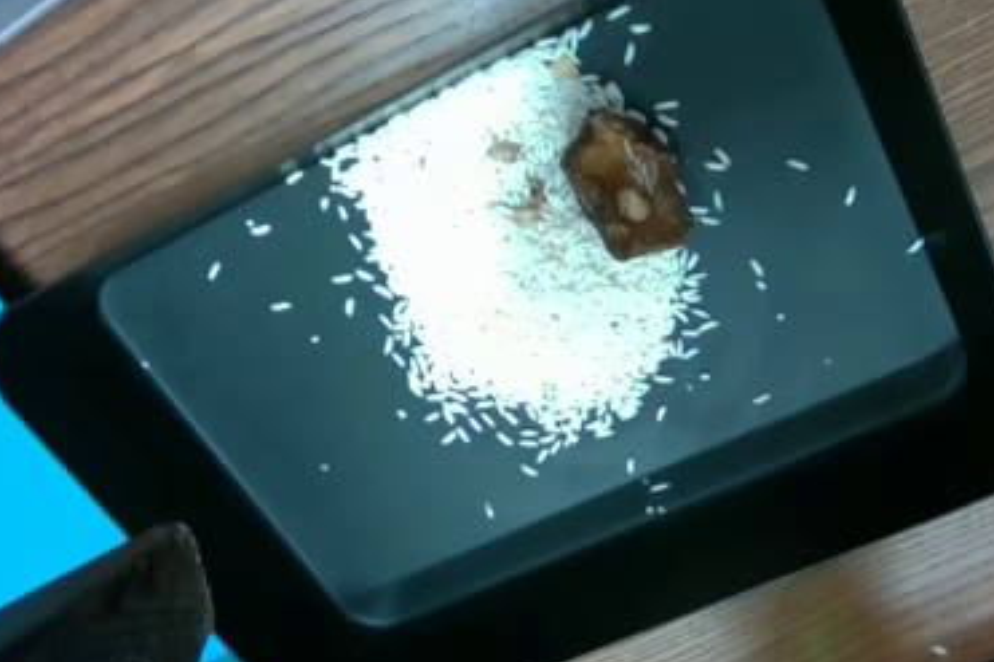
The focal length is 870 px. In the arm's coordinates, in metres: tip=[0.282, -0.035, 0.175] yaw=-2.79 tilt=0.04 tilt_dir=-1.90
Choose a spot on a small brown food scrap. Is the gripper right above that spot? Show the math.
Small brown food scrap: at (620, 167)
Going straight down, the gripper lands at: (605, 160)
Error right in the image: about 0.003 m
Error up in the image: about -0.002 m
Image right, in the arm's axes = (cos(yaw), sin(yaw)) = (cos(-2.79), sin(-2.79)) = (-0.939, -0.344)
Image up, in the arm's axes = (-sin(yaw), cos(yaw)) = (0.344, -0.939)
Move = error right * image right + error up * image up = 0.003 * (-0.939, -0.344) + (-0.002) * (0.344, -0.939) = (-0.004, 0.001) m
Target = tip + move = (0.282, -0.035) + (-0.004, 0.001) = (0.278, -0.034) m
Distance to move = sqrt((-0.004)^2 + 0.001^2) = 0.004 m
Lined up (within 0.02 m)? 0.004 < 0.02, so yes
